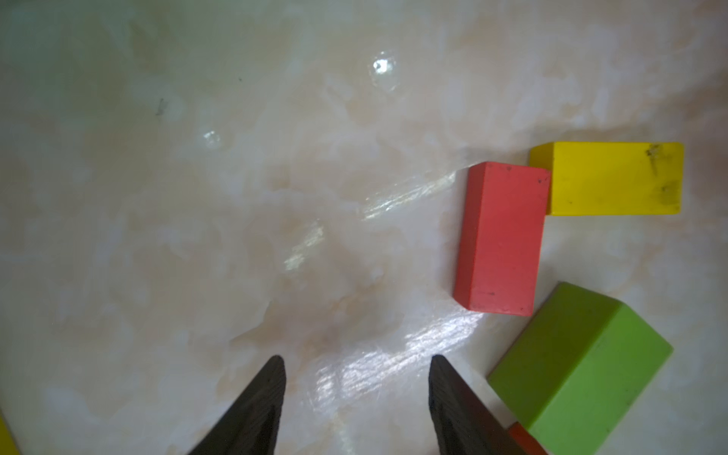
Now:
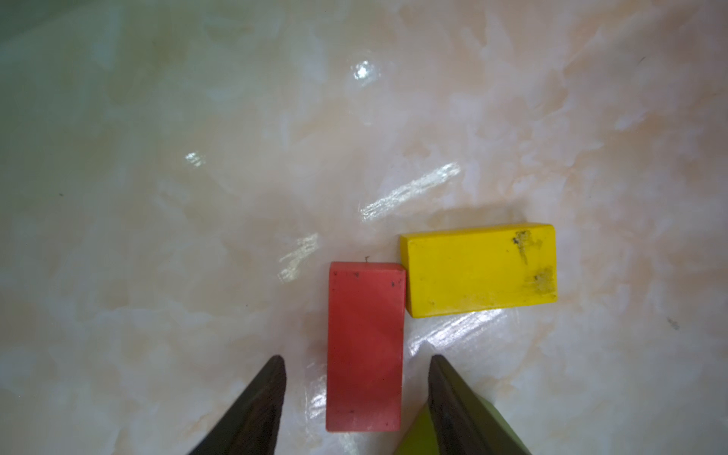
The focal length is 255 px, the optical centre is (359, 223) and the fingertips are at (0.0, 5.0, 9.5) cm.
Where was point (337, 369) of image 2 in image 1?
[483, 253]
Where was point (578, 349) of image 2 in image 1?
[682, 271]
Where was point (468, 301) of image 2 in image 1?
[602, 204]
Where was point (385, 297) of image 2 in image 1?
[531, 192]
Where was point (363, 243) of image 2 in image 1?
[500, 153]
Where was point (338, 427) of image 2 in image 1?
[479, 306]
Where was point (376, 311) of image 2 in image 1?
[522, 204]
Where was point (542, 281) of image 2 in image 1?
[668, 193]
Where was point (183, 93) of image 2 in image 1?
out of view
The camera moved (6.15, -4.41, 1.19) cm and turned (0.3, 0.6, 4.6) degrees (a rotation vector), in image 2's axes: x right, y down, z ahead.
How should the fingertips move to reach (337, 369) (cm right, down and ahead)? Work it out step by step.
Match in image 1: (483, 253)
Lens distortion: small
Without the rotation = (483, 253) rotated by (-0.3, -0.6, -4.6) degrees = (482, 244)
Disparity in x = 482 - 337 = 145 px
Pixels from centre = 482 - 359 = 123 px
Depth = (focal length · move right - pixels from centre · move ahead) / disparity = (255 · 6.15 - 123 · 1.19) / 145 = (1568.25 - 146.37) / 145 = 1421.88 / 145 = 9.8 cm
Right of the camera ≈ -0.9 cm
Down from the camera ≈ 5.3 cm
From the fingertips = (right, down, depth) - fingertips = (-0.9, 5.3, 9.8) - (0.0, 5.0, 9.5) = (-0.9, 0.3, 0.3) cm
Between the fingers? yes
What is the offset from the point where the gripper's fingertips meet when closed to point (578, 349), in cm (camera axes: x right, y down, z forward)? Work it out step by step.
Match in image 1: (682, 271)
Lens distortion: small
Without the rotation = (682, 271) rotated by (-0.3, -0.6, -4.6) degrees = (678, 246)
Disparity in y = 246 - 349 = -103 px
Pixels from centre = 246 - 223 = 23 px
Depth = (focal length · move down - pixels from centre · move ahead) / disparity = (255 · (-4.41) - 23 · 1.19) / (-103) = (-1124.55 - 27.37) / (-103) = -1151.92 / (-103) = 11.2 cm
Right of the camera ≈ 9.7 cm
Down from the camera ≈ 5.2 cm
From the fingertips = (right, down, depth) - fingertips = (9.7, 5.2, 11.2) - (0.0, 5.0, 9.5) = (9.7, 0.2, 1.7) cm
Between the fingers? no
